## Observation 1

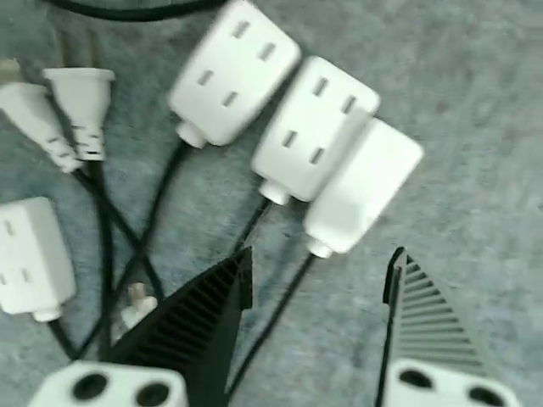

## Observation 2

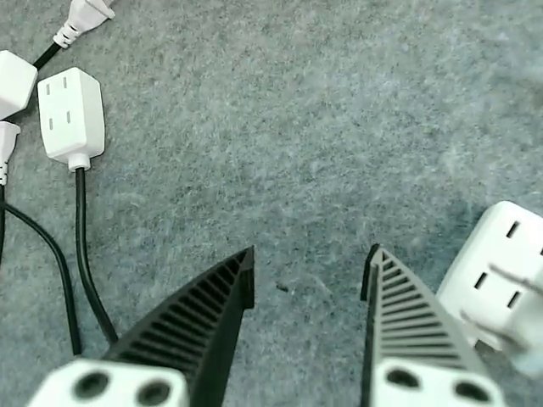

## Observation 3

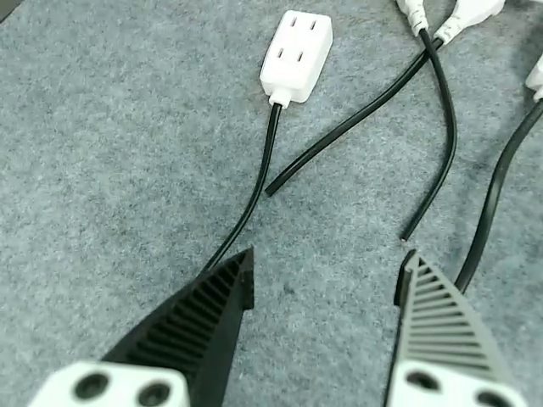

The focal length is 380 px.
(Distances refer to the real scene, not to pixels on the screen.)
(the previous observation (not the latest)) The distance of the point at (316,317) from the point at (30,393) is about 16 cm.
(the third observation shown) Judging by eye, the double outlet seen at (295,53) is 22 cm from the camera.
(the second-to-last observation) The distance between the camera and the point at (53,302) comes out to 21 cm.
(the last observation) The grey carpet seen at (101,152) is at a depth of 23 cm.
